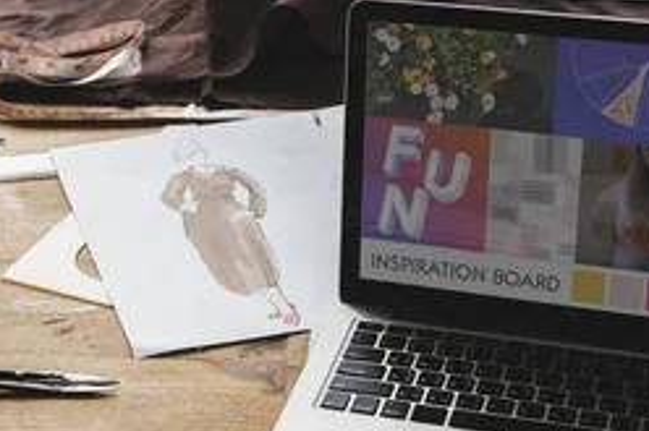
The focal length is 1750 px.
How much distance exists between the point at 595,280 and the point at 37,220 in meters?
0.45

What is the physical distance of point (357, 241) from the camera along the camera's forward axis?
46.1 inches

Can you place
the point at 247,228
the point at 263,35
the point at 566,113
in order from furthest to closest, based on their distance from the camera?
the point at 263,35 → the point at 247,228 → the point at 566,113

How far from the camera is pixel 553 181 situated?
1122 mm

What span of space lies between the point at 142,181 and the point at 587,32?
1.44 ft

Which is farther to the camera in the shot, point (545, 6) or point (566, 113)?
point (545, 6)

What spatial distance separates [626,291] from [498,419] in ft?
0.41

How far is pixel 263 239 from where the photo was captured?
1.30m

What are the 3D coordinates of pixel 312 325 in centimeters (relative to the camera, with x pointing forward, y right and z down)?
(121, -1, 8)

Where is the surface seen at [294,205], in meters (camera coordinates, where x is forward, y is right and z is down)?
(1.35, -0.02, -0.01)

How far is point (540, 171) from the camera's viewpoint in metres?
1.12

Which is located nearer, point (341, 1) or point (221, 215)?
point (221, 215)

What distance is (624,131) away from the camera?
1094 mm

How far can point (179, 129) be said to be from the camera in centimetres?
147

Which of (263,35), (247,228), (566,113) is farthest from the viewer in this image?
(263,35)

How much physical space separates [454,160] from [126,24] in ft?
1.98

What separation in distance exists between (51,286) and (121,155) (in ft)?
0.66

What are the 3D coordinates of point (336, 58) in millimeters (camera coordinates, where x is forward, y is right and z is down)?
(1587, 10, -142)

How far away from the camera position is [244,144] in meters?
1.44

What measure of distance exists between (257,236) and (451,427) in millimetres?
286

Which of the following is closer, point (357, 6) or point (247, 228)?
point (357, 6)

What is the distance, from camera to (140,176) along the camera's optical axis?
1398 mm

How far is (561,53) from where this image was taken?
1094mm
